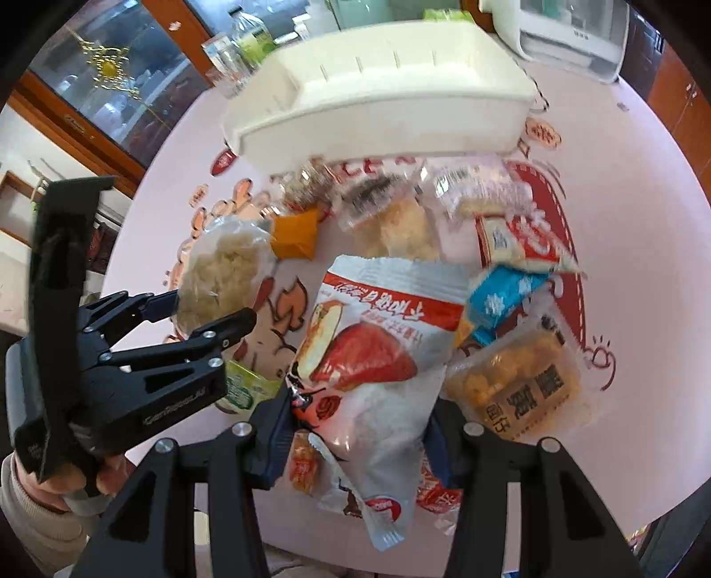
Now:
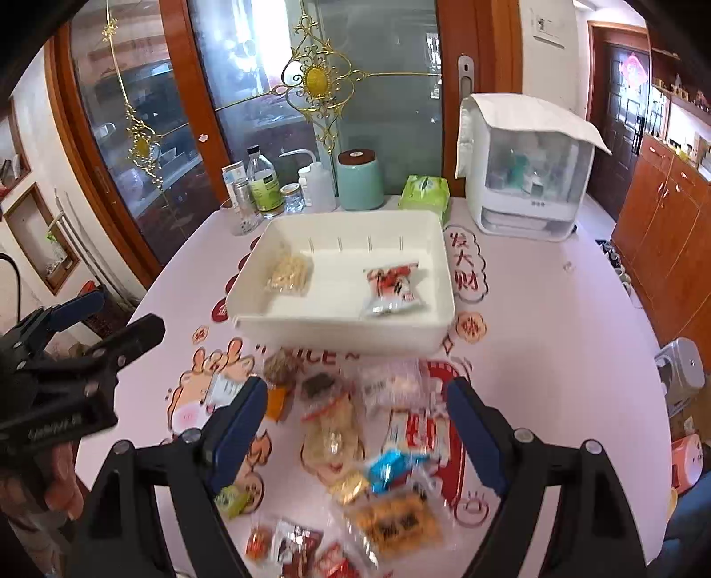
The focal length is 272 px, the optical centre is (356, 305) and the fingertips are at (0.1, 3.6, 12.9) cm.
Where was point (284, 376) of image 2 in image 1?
[314, 192]
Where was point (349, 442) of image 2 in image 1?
[429, 260]
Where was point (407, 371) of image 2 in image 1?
[491, 162]
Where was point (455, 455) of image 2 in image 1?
[568, 284]
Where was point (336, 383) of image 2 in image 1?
[393, 182]
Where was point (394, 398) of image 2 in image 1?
[485, 189]
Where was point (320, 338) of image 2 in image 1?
[359, 134]
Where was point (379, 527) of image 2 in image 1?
[507, 397]
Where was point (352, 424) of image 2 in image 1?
[427, 238]
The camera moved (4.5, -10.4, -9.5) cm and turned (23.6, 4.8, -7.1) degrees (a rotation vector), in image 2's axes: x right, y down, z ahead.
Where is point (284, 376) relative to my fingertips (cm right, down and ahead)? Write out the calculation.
In image 1: (314, 192)
Lens distortion: too large to triangulate
Estimated depth ≈ 35.5 cm
Right of the camera ≈ -9.9 cm
Down from the camera ≈ 9.7 cm
Offset = (right, down, depth) - fingertips = (-9.9, 9.7, 35.5) - (0.1, 3.6, 12.9) = (-10.0, 6.1, 22.6) cm
Between the fingers? no
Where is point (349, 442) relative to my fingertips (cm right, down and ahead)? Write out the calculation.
In image 1: (429, 260)
Lens distortion: too large to triangulate
Estimated depth ≈ 29.4 cm
Right of the camera ≈ -0.8 cm
Down from the camera ≈ 16.2 cm
Offset = (right, down, depth) - fingertips = (-0.8, 16.2, 29.4) - (0.1, 3.6, 12.9) = (-0.9, 12.6, 16.5) cm
Between the fingers? no
